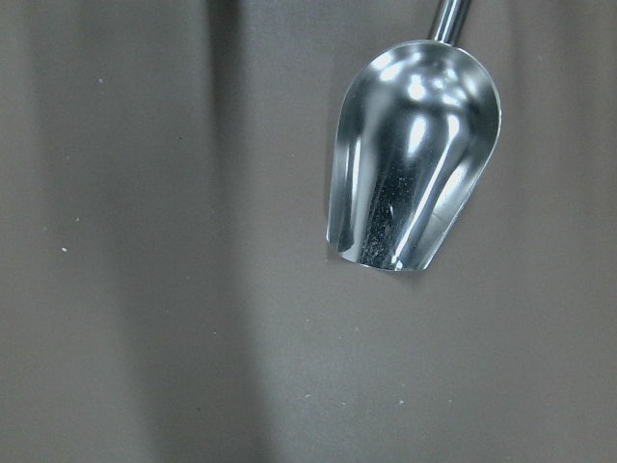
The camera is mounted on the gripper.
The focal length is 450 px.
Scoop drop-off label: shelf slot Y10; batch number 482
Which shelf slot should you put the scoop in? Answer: Slot Y10
What's the distance to the surface at (425,266) from the camera position? Answer in a sentence. Answer: The surface at (425,266) sits about 0.299 meters away.
So how far is the metal scoop at (415,159) from the surface at (127,146)? Tell me briefly. Answer: Roughly 0.193 meters in a straight line.
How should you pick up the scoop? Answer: Grip it firmly by its handle and keep the bowl level if it holds anything.
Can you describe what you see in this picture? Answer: A shiny metal scoop with its handle running out of the top of the view lies on a plain grey-brown surface with soft shadows across it.
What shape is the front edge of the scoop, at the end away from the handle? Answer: Nearly straight, slightly curved
Depth estimate for the metal scoop at (415,159), please. Tell me briefly. Answer: About 0.282 meters.
I'd like the distance from the camera to the surface at (282,417). Tell me briefly. Answer: 0.324 meters from the camera.
